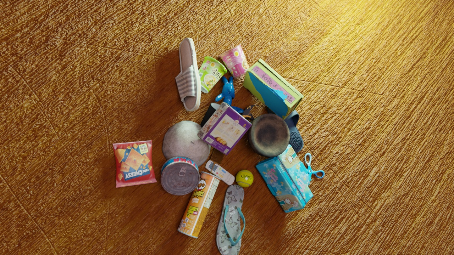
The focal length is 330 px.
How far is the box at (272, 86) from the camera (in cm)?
122.9
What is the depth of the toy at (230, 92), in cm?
122.8
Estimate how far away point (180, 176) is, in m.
1.082
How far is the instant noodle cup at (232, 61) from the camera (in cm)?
124.4
